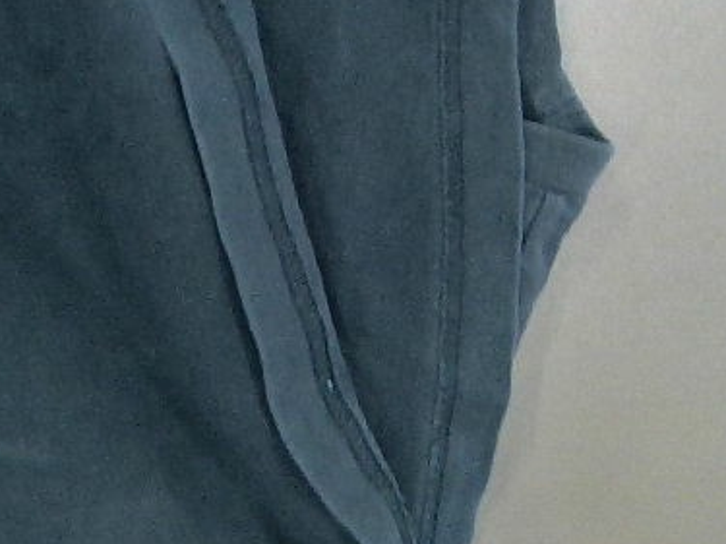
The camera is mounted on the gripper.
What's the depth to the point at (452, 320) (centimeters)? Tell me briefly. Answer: The point at (452, 320) has a depth from the camera of 23.3 centimeters.
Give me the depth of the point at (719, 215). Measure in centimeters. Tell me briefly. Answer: The estimated depth of the point at (719, 215) from the camera is 27.7 centimeters.
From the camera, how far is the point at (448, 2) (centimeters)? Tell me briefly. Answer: The point at (448, 2) has a depth from the camera of 23.3 centimeters.
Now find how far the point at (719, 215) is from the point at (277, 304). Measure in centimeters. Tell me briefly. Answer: As the crow flies, the point at (277, 304) to the point at (719, 215) is 14.4 centimeters.
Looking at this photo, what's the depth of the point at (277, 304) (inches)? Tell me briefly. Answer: From the lens, the point at (277, 304) is about 8.5 inches away.
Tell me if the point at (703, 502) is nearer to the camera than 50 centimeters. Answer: Yes
